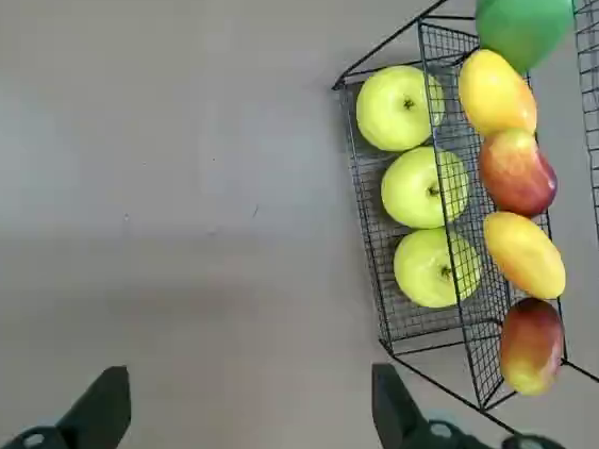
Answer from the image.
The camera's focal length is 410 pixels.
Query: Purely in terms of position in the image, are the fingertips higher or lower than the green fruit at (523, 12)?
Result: Lower
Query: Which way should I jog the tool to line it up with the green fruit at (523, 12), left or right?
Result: Right
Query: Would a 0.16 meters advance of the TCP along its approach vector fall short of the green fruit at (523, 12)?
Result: Yes
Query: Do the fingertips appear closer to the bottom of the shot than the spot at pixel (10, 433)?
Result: No
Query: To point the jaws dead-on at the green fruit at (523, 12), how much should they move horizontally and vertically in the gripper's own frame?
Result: Right by 0.213 meters, then up by 0.207 meters
